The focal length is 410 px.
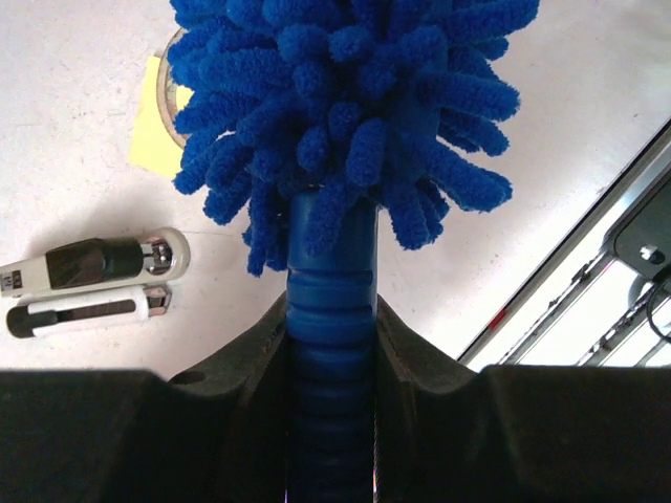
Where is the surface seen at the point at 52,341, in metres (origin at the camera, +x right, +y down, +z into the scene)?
(-0.235, 0.075, 0.338)

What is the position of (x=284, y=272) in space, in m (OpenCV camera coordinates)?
(-0.033, 0.014, 0.266)

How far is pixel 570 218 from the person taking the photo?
0.211m

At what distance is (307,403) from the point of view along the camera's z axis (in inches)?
4.15

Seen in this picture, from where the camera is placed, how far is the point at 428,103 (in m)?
0.093

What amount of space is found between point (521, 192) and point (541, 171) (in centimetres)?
1.4

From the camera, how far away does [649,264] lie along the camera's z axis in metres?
0.195

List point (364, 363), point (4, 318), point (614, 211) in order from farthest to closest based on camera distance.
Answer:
1. point (4, 318)
2. point (614, 211)
3. point (364, 363)

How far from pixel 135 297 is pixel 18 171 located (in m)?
0.163

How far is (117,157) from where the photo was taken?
0.304 meters

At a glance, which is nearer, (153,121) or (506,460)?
(506,460)

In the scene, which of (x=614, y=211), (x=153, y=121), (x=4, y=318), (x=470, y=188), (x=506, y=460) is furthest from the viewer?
(x=4, y=318)

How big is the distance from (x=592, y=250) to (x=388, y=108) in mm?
170

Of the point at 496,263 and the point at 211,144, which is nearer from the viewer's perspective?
the point at 211,144

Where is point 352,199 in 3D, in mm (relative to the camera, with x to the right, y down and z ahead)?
(4, -12, 96)

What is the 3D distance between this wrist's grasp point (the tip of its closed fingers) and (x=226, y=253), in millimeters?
149

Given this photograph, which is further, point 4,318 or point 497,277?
point 4,318

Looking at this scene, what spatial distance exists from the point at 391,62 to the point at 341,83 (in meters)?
0.012

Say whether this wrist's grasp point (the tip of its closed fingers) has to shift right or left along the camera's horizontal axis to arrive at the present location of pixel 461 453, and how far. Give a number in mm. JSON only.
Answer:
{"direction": "right", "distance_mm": 17}

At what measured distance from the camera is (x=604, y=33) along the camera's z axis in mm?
201

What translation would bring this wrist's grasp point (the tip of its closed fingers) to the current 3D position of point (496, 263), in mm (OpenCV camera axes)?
(90, -11, 75)

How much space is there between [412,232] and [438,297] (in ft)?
0.497

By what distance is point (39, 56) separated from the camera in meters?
0.323

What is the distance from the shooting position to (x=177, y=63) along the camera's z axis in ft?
0.340

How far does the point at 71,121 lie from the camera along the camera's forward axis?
0.316m

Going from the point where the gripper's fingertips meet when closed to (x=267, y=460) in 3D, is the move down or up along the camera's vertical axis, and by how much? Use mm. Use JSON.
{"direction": "down", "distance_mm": 21}

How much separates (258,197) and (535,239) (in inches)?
6.67
